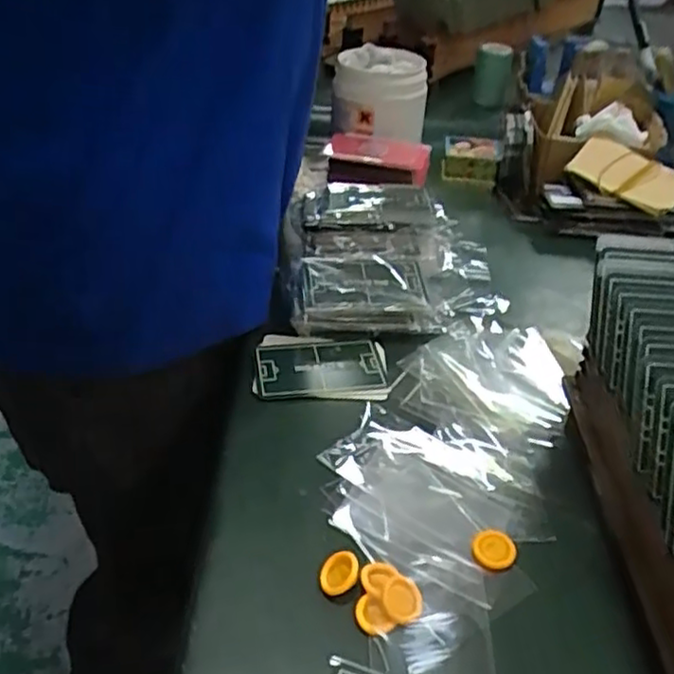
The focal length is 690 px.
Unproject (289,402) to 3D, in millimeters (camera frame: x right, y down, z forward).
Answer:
(-30, 41, 427)

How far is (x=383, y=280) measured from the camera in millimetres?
496

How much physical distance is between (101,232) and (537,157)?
0.448 meters

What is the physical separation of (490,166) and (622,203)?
0.148m

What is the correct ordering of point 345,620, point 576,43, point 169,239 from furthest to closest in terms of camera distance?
1. point 576,43
2. point 169,239
3. point 345,620

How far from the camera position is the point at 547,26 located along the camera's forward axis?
1088 mm

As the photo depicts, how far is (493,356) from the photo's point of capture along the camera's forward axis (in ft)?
1.552

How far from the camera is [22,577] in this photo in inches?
45.58

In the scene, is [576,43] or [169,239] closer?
[169,239]

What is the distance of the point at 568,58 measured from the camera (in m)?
0.776

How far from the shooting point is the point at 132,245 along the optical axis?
1.333 ft

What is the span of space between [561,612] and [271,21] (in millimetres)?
350

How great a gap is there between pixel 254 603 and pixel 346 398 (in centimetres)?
15.3

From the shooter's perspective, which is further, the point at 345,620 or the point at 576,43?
the point at 576,43

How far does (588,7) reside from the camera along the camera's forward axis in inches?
45.07

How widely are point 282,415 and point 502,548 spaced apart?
0.149 m

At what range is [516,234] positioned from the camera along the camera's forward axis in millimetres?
632

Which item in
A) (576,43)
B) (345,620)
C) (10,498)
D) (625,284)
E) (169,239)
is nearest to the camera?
(345,620)

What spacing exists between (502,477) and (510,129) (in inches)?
16.57

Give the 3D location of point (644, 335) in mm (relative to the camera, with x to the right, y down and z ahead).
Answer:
(142, -1, 318)

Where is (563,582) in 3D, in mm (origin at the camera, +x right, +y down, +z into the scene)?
(110, 119, 333)

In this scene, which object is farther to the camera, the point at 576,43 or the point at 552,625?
the point at 576,43

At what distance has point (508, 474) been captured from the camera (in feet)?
1.266
